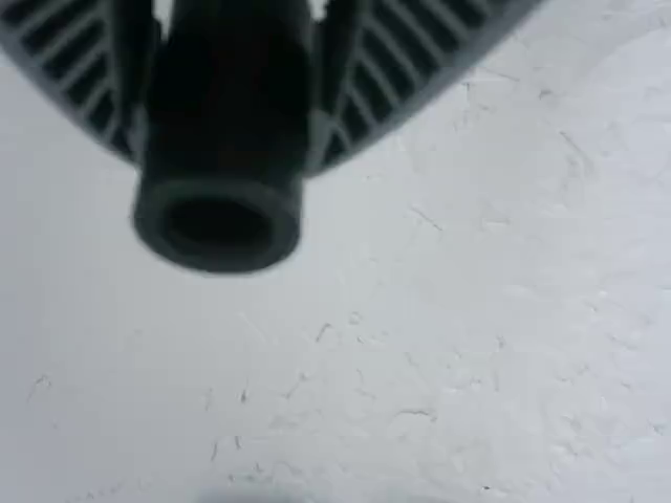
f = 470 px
**Question:** If I'm looking through this camera, how far away is the point at (138, 367) in centimeters? Roughly is fine. Tell me briefly.
**Answer:** Depth: 27 cm.

**Question:** distance from camera to the point at (114, 350) in centimeters? Roughly is fine. Tell me briefly.
**Answer:** 27 cm.

